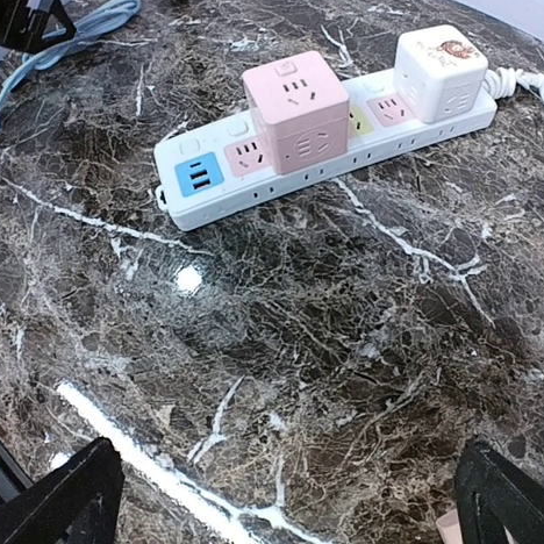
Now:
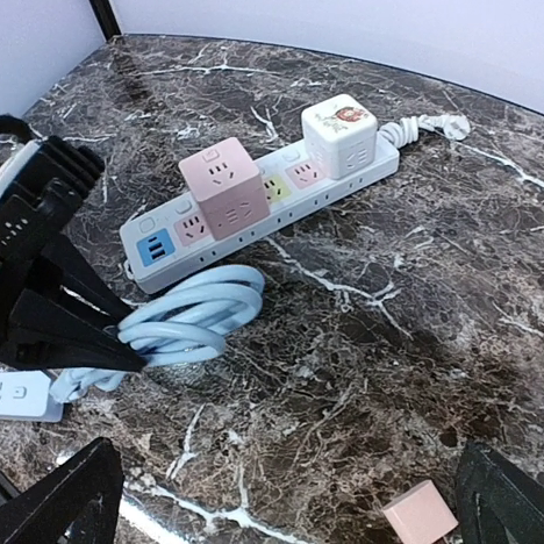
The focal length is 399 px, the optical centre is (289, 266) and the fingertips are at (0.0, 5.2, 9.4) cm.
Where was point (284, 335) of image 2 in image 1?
[349, 302]
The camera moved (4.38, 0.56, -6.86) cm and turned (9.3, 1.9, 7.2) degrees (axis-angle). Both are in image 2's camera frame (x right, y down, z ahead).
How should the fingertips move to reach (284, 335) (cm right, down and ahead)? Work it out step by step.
Match in image 1: (349, 302)
Lens distortion: small
Corrected for the turn = (349, 302) rotated by (-9.3, -1.9, -7.2) degrees = (345, 361)
Shift in x = 345 − 284 = 61 px
Pixels from centre = 345 − 289 = 56 px
Depth = (focal length × move right − pixels from centre × move ahead) ÷ shift = (399 × 4.38 − 56 × (-6.86)) ÷ 61 = (1747.62 − (-384.16)) ÷ 61 = 2131.78 ÷ 61 = 34.9 cm
Right of the camera = (x − centre x) × depth ÷ focal length = (284 − 289) × 34.9 ÷ 399 = -0.4 cm
Down from the camera = (y − centre y) × depth ÷ focal length = (335 − 266) × 34.9 ÷ 399 = 6.0 cm
From the fingertips = (right, down, depth) − fingertips = (-0.4, 6.0, 34.9) − (0.0, 5.2, 9.4) = (-0.4, 0.8, 25.5) cm
Between the fingers? no
